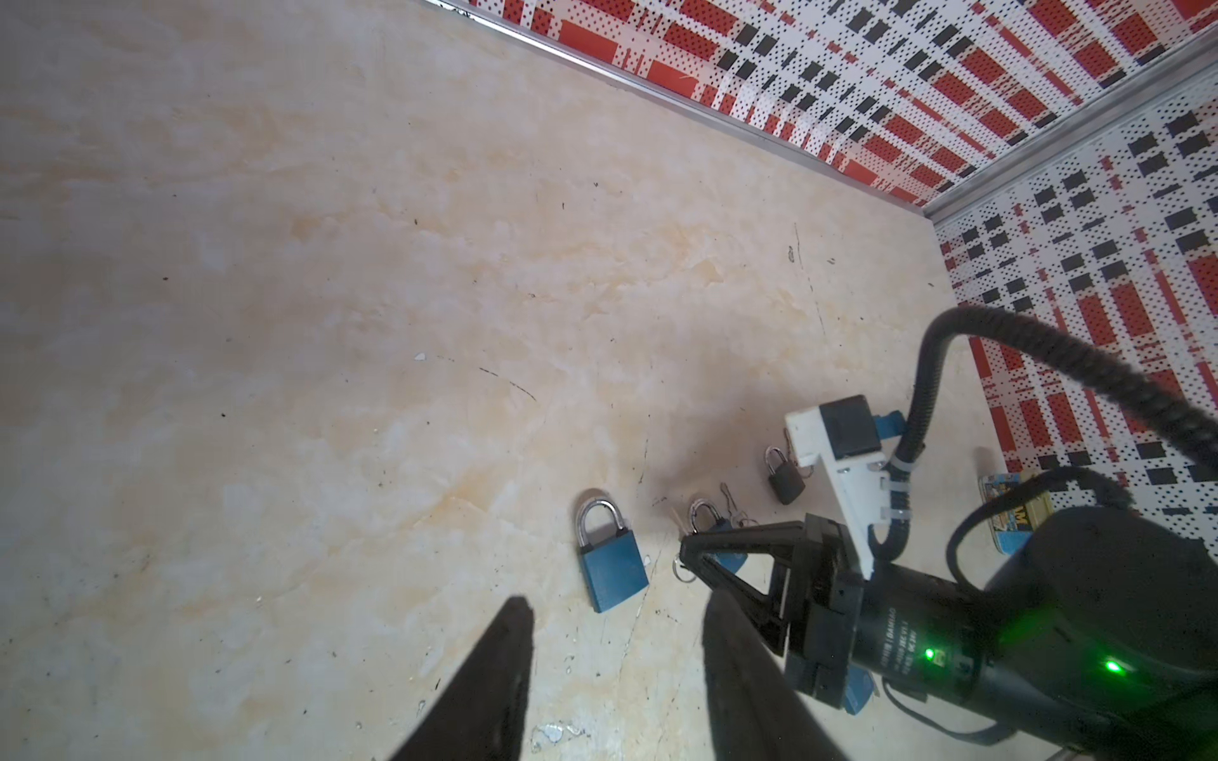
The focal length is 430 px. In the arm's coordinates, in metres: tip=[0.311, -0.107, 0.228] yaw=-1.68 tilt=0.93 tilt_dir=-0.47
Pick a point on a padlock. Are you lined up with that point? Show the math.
Padlock: at (609, 560)
Spot straight below the gripper: (466, 584)
Error right in the picture: about 0.095 m
Error up in the picture: about 0.012 m
Picture right, in the arm's axes = (cos(yaw), sin(yaw)) = (cos(-1.68), sin(-1.68)) = (-0.109, -0.994)
Picture up, in the arm's axes = (-sin(yaw), cos(yaw)) = (0.994, -0.109)
Move = error right * picture right + error up * picture up = 0.095 * (-0.109, -0.994) + 0.012 * (0.994, -0.109) = (0.002, -0.096) m
New position = tip + move = (0.311, -0.107) + (0.002, -0.096) = (0.313, -0.203) m
Length of the move = sqrt(0.002^2 + (-0.096)^2) = 0.096 m
Lined up (within 0.02 m)? 0.096 >= 0.02, so no
